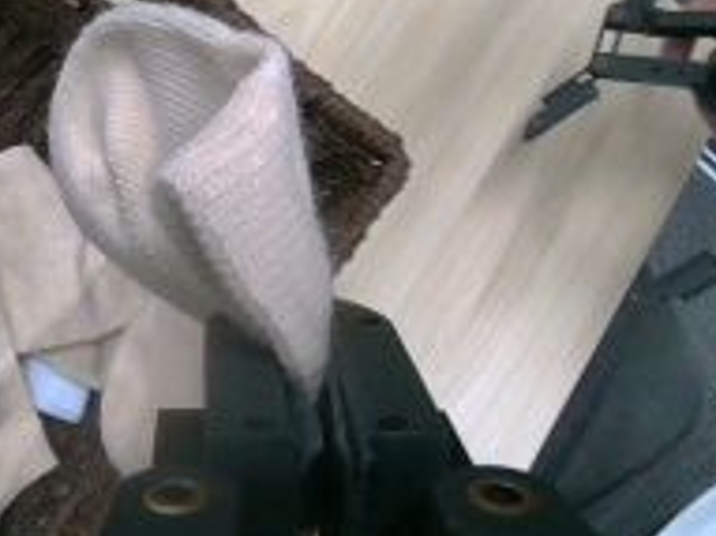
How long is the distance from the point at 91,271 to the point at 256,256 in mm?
255

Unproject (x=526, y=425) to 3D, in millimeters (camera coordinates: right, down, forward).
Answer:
(85, 82, 439)

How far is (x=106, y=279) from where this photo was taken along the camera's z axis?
1.065 feet

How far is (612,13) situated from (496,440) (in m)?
0.21

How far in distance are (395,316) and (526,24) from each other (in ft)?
0.64

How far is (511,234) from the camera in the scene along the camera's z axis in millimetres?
460

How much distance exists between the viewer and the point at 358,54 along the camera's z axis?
1.437 ft

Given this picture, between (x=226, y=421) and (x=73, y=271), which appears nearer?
(x=226, y=421)

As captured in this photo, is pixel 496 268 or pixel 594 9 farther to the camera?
pixel 594 9

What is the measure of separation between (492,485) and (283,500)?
0.02 metres

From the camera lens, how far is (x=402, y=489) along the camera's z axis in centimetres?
8.0

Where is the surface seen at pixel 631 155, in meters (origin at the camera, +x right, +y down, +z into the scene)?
(0.154, -0.064, 0.509)

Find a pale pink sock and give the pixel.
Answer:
[196,181]

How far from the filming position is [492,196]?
45.9cm

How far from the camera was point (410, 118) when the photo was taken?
445mm

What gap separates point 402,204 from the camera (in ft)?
1.42

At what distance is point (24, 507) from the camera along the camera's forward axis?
31.3cm

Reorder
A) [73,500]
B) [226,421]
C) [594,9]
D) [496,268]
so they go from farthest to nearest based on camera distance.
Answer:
[594,9] → [496,268] → [73,500] → [226,421]
